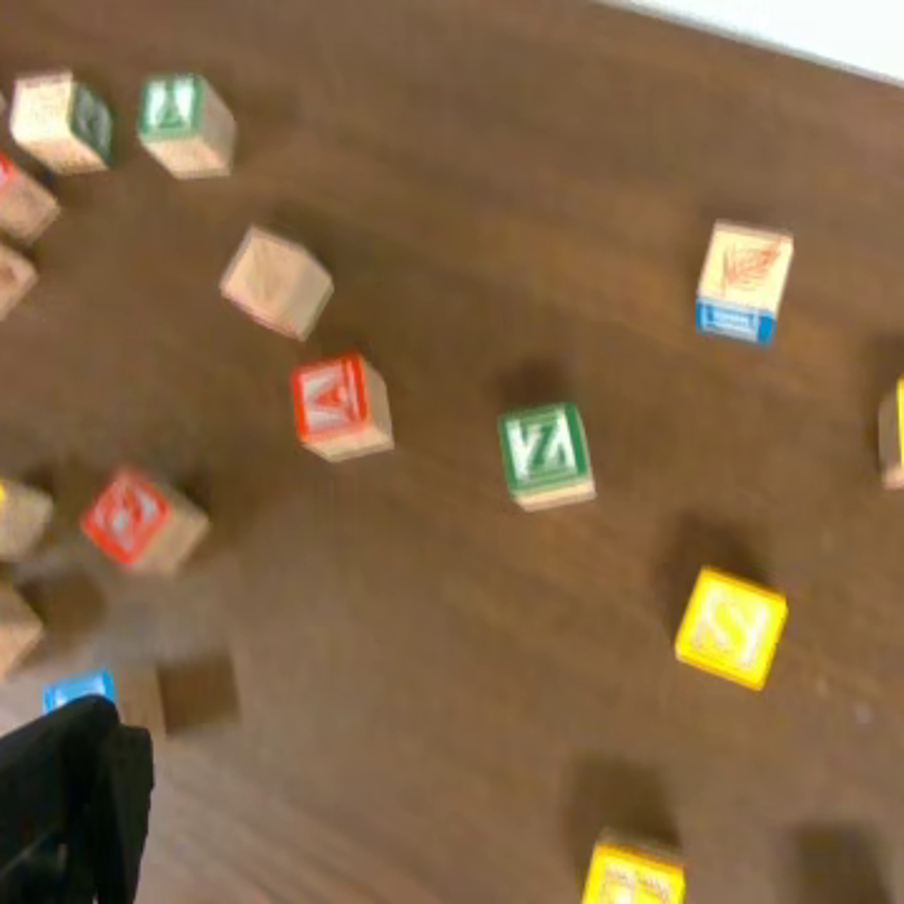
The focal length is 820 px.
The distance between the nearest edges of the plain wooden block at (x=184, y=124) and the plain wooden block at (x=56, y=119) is 3.7 cm.
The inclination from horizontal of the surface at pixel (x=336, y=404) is 1°.
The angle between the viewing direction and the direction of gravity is 20°.
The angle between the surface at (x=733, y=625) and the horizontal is 4°.
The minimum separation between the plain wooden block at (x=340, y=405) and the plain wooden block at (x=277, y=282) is 2.7 cm.
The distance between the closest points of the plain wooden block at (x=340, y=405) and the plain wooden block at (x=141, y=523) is 5.6 cm.
